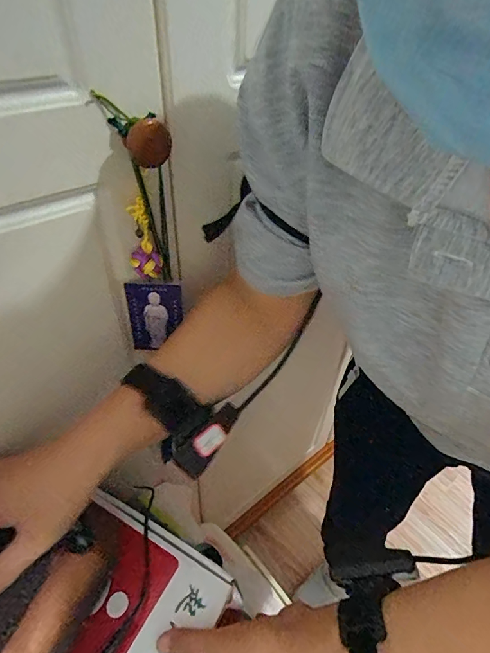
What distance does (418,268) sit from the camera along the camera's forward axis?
177 millimetres

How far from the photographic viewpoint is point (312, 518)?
3.654 ft

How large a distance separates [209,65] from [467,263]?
0.256 meters

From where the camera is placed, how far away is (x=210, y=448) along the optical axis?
346mm

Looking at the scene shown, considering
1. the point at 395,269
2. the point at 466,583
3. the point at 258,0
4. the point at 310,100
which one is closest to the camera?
the point at 310,100

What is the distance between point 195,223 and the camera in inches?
15.30

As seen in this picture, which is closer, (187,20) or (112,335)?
(187,20)

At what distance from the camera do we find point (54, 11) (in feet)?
0.762

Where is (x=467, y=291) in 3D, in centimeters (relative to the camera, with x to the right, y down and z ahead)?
(9.9, -1.6, 17.6)

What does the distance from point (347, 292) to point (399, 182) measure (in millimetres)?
105

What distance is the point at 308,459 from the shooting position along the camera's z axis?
3.687 ft

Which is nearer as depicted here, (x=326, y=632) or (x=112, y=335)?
(x=326, y=632)

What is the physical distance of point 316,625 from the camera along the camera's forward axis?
11.88 inches

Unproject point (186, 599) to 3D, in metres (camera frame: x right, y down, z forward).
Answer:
(-0.053, 0.249, 0.360)

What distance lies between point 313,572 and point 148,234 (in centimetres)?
100.4

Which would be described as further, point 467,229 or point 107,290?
point 107,290

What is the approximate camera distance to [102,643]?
33.7 cm

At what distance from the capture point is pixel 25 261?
29.9 cm

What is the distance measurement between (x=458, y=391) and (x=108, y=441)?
0.259m

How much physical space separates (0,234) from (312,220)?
0.217 metres

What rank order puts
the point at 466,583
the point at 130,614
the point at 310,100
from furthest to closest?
the point at 130,614
the point at 466,583
the point at 310,100

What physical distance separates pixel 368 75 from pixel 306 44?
0.145 feet

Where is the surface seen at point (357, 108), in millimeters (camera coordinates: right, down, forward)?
(53, -102, 186)
